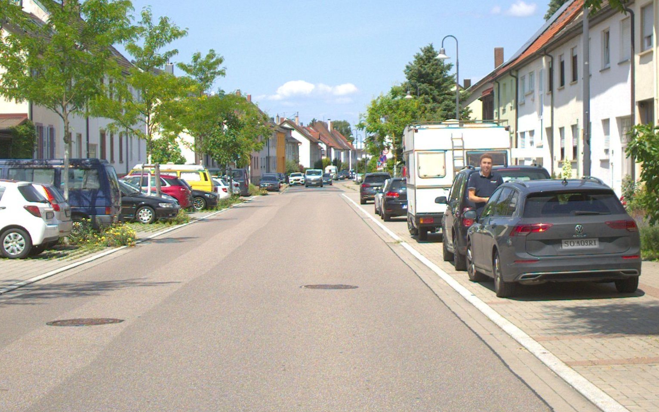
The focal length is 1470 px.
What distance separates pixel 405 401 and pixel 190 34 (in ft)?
131

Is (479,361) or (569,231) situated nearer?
(479,361)

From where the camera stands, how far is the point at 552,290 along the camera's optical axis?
17.5 m

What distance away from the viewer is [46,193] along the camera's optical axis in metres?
28.9

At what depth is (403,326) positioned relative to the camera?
15.8 metres

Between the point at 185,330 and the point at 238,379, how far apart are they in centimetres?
374

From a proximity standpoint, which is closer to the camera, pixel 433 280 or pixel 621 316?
pixel 621 316

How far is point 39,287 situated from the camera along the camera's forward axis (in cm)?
2173

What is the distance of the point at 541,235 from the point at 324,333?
370cm

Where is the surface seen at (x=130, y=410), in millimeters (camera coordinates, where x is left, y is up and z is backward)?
(1313, -1338, -9711)

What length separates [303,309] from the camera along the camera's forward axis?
17.8 metres

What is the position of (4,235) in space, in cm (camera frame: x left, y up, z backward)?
(615, -55, -2777)

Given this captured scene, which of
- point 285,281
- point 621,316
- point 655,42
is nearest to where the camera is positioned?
point 621,316

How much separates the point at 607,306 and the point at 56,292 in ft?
25.2

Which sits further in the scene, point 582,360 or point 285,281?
point 285,281

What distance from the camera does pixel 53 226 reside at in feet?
91.5

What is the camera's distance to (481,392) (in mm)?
10884

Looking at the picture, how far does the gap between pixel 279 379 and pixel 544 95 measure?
59.8 m

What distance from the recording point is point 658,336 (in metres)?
14.4

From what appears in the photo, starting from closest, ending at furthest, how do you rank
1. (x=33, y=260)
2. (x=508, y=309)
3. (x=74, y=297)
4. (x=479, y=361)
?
(x=479, y=361) → (x=508, y=309) → (x=74, y=297) → (x=33, y=260)

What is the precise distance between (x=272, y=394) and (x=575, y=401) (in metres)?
2.16

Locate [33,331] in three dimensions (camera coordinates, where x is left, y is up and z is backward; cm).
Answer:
(303, -127, -1506)

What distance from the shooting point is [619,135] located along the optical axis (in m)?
48.8
